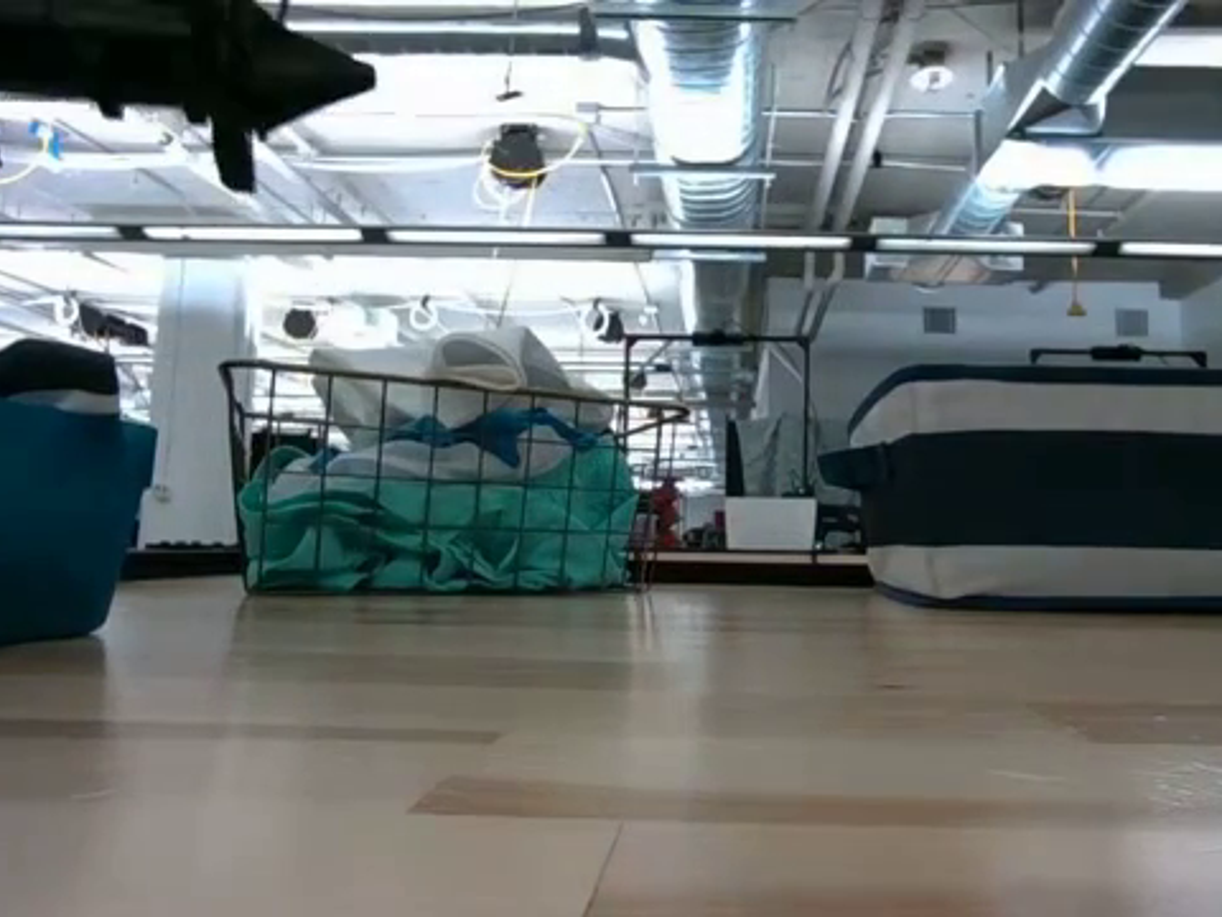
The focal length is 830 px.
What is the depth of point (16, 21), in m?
0.428
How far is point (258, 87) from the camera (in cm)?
48.3
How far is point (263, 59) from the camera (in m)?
0.476
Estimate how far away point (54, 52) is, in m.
0.440
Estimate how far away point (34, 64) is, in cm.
44.0
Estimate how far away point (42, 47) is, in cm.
43.6
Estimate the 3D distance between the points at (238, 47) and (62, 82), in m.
0.092
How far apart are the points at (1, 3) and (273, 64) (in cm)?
12.4
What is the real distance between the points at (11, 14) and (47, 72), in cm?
2.8
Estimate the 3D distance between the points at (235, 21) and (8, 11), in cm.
10.3
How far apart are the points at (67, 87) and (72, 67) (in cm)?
1.8
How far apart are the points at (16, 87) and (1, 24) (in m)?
0.035
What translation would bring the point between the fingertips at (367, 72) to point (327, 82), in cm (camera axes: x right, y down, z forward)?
-1.7, 1.5, -1.8
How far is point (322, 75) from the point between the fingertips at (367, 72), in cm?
3.3
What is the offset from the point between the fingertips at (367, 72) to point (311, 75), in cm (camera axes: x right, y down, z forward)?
-2.1, 1.5, -3.0
